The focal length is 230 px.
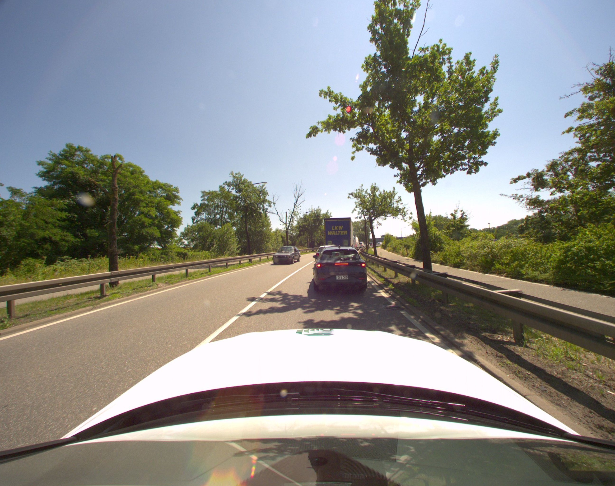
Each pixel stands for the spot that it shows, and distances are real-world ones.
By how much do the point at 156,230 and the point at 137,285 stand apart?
16.8 meters

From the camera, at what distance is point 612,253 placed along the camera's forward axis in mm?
5585

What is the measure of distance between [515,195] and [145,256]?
2874cm

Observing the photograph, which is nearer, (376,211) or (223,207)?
(376,211)

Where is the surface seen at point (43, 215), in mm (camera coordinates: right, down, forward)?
(-19795, -1880, 17000)

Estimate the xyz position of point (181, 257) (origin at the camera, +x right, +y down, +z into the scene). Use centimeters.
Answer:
(-1395, 171, 2464)

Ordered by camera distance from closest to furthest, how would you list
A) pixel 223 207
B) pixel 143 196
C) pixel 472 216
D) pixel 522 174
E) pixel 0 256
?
pixel 522 174 → pixel 0 256 → pixel 472 216 → pixel 143 196 → pixel 223 207

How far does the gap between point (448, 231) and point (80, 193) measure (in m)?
32.9

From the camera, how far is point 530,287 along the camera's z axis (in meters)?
6.16

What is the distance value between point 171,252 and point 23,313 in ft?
68.2

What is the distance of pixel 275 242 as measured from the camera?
40212 mm

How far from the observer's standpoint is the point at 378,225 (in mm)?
29496

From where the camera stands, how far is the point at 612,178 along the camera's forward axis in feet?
20.1

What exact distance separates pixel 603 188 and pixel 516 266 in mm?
2941

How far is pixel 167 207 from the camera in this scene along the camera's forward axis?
79.6ft

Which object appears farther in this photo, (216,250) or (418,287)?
(216,250)

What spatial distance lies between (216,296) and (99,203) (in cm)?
2328

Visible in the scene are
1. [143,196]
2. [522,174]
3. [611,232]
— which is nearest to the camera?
[611,232]

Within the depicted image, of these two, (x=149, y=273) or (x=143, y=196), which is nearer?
(x=149, y=273)

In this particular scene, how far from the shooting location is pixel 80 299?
21.1 ft

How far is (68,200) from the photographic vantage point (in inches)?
778

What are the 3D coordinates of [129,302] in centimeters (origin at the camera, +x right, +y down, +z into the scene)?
(-494, 164, 623)

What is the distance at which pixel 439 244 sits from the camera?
49.3 feet
